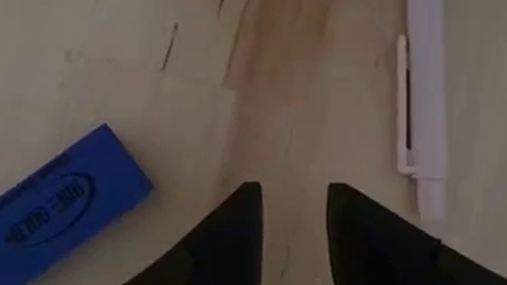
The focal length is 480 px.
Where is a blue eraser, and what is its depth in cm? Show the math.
Position in the image: (91, 184)
Edges: (23, 181), (71, 249)
Size in pixels = sqrt((71 - 23)^2 + (249 - 181)^2) = 83 px
Physical size: about 2.0 cm
Distance = focal length * physical size / size in pixels = 480 * 2.0 / 83 = 11.6 cm
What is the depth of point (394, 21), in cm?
13.7
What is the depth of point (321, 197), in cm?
13.0
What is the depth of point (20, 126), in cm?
12.4
